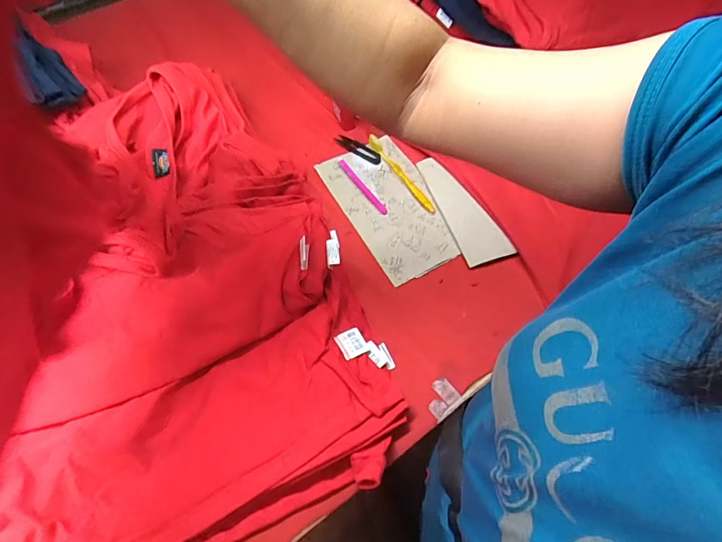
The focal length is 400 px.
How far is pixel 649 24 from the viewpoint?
2.341 ft

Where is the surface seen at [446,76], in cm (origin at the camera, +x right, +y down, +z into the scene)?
(6.0, -13.6, 28.4)

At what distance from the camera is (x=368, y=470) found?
1.330 feet

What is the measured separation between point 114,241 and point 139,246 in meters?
0.040

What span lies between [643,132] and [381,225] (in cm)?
41.3

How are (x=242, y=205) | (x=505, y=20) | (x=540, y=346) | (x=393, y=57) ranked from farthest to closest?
1. (x=505, y=20)
2. (x=242, y=205)
3. (x=393, y=57)
4. (x=540, y=346)

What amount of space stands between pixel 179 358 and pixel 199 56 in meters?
0.675

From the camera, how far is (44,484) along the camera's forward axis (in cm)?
40.7

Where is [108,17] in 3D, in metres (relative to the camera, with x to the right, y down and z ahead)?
(-0.497, -0.500, 0.799)

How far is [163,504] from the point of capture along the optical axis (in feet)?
1.350

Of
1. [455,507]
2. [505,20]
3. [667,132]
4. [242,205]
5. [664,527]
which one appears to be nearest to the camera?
[664,527]

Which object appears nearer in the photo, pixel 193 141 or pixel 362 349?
pixel 362 349

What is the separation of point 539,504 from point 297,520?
0.279m

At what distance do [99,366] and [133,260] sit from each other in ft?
0.417

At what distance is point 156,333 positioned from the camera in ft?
1.567

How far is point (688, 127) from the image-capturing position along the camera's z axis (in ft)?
0.608

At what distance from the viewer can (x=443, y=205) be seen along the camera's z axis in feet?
2.964

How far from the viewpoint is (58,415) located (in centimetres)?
43.8

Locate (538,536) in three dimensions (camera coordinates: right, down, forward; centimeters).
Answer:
(9.5, 14.3, 21.8)

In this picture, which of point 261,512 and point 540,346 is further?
point 261,512

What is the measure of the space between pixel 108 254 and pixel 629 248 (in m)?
0.531

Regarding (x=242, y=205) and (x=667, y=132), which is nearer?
(x=667, y=132)

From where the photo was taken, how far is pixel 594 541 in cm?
19.4
